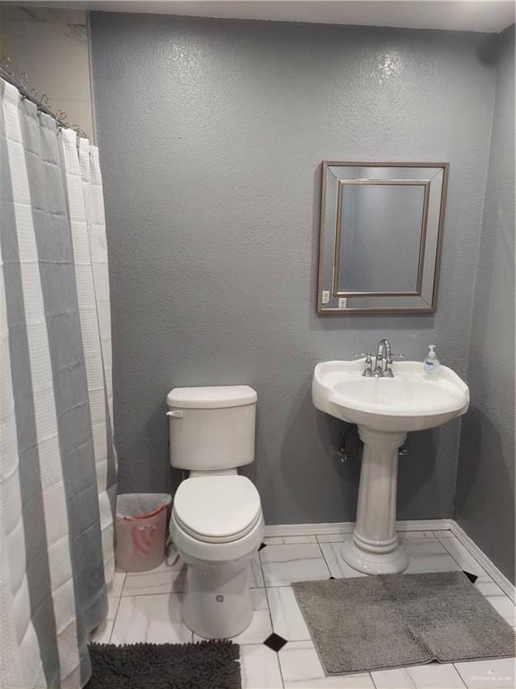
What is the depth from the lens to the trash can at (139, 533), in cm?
210.4
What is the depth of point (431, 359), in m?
2.197
